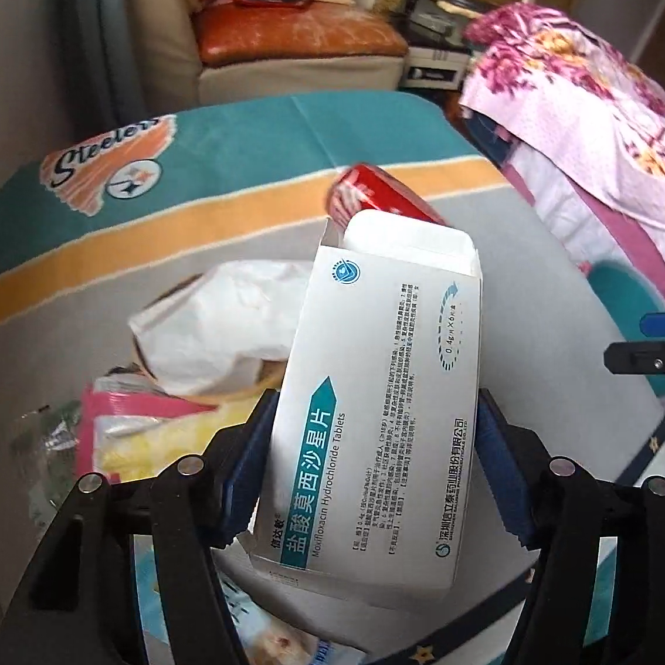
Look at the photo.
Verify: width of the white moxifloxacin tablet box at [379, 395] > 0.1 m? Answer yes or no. No.
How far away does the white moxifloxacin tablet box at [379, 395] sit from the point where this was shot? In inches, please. Approximately 3.9 in.
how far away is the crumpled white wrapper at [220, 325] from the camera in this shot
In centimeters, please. That's 19.6 cm.
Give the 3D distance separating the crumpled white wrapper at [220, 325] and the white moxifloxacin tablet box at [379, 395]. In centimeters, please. Estimated: 13.3 cm.
